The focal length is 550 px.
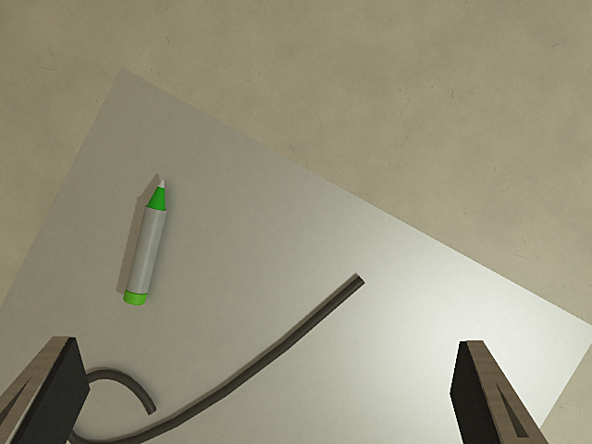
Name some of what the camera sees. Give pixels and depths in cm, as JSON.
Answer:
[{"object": "marker", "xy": [146, 248], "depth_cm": 38.3}]

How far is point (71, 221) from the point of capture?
39.7 cm

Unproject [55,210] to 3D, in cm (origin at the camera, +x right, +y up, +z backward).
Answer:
(-17.1, 0.8, -39.6)

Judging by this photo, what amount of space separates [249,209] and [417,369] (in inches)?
6.70

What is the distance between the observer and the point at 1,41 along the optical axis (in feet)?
1.266

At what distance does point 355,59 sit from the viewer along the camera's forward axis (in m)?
0.384

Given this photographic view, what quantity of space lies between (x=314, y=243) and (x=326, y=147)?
0.069 meters

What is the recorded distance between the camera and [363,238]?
39.6 centimetres

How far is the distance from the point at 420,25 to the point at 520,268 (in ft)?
0.614

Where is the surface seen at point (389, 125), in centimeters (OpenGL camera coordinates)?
(6.6, 6.8, -38.8)

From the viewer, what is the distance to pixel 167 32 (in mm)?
384

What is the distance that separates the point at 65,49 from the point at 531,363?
40.2cm

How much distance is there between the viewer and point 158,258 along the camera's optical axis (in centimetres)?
39.9

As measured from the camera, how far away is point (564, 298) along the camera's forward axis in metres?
0.398

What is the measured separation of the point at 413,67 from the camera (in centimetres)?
38.4
